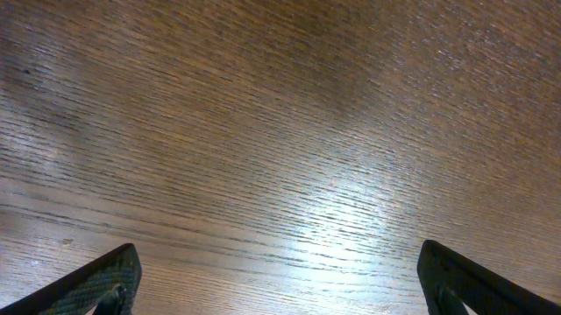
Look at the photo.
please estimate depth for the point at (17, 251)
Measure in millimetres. 130
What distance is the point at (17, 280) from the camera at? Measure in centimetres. 13.9
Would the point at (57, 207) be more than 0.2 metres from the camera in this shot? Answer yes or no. No
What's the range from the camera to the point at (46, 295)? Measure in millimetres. 61
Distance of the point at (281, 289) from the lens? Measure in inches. 6.2
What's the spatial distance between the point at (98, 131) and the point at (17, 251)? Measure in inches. 3.1
